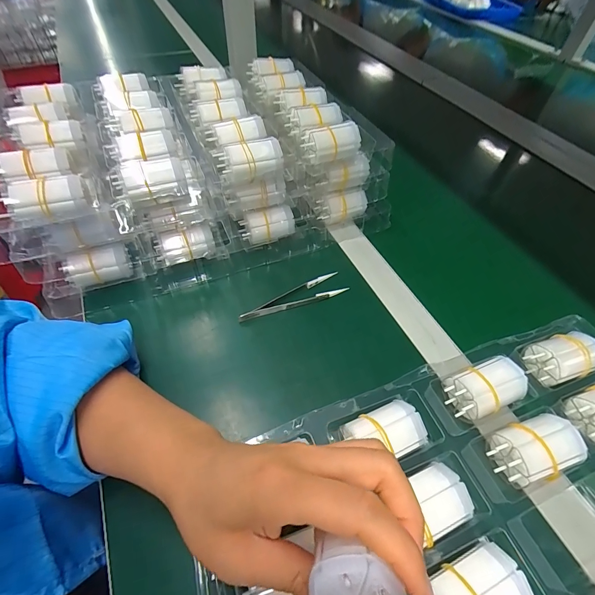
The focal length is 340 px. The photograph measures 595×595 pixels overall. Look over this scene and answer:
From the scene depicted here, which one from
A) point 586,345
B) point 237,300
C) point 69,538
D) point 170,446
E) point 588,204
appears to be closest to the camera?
point 170,446

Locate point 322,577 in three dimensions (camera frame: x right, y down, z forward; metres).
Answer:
(0.010, 0.115, 0.139)

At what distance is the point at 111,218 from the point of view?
1.140 feet

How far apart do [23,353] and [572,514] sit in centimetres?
42.6

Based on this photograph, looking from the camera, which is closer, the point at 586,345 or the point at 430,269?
the point at 586,345

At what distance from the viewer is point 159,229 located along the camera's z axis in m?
0.372

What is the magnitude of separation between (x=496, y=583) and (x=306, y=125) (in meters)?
0.432

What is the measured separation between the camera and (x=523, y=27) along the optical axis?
1.314 m

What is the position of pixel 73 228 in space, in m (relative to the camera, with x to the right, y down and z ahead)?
(-0.217, -0.067, 0.328)

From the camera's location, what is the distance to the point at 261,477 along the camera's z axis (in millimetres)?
157

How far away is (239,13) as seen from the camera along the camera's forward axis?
0.435 metres

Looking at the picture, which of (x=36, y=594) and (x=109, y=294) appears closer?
(x=36, y=594)

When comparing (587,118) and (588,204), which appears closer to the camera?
(588,204)

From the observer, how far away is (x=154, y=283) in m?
0.364

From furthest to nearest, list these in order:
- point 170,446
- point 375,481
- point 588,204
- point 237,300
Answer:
1. point 588,204
2. point 237,300
3. point 170,446
4. point 375,481

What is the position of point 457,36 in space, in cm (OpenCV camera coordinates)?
(58.0, -94.7, 122.8)

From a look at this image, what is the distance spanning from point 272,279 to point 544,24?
1695 mm

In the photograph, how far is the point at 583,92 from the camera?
4.312 feet

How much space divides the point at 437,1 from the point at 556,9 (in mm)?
480

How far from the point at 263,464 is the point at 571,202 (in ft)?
4.197

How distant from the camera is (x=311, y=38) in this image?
2283mm

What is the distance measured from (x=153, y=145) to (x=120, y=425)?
281 mm

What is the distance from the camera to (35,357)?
0.235 meters
